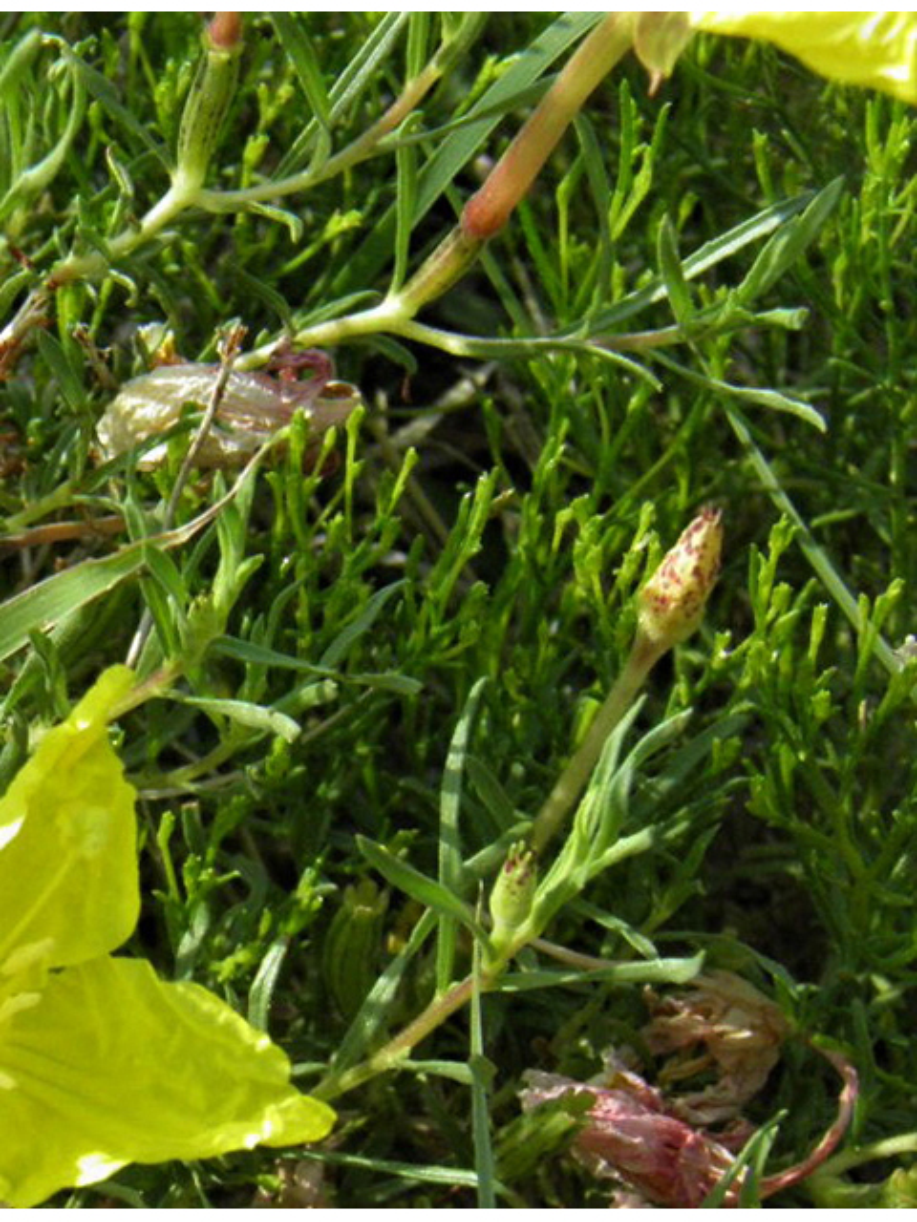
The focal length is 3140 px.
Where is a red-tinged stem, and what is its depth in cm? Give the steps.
Pixel: (547, 126)
Edge pixels: (469, 237), (627, 14)
Span in pixels = √((627 - 469)² + (237 - 14)²) = 273 px
True span ≈ 2.1 cm
Distance from the camera = focal length · true span / span in pixels = 3140 · 2.1 / 273 = 24.2 cm
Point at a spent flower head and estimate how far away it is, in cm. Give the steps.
Pixel: (639, 1138)
Edge pixels: (528, 1074), (732, 1198)
Span in pixels = √((732 - 528)² + (1198 - 1074)²) = 239 px
True span ≈ 2.0 cm
Distance from the camera = focal length · true span / span in pixels = 3140 · 2.0 / 239 = 26.3 cm
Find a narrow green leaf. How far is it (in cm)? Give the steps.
Pixel: (451, 831)
Edge pixels: (440, 988), (482, 678)
Span in pixels = √((482 - 440)² + (988 - 678)²) = 313 px
True span ≈ 2.5 cm
Distance from the camera = focal length · true span / span in pixels = 3140 · 2.5 / 313 = 25.1 cm
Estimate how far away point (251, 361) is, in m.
0.27
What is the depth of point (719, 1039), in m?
0.27
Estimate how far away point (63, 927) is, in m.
0.24
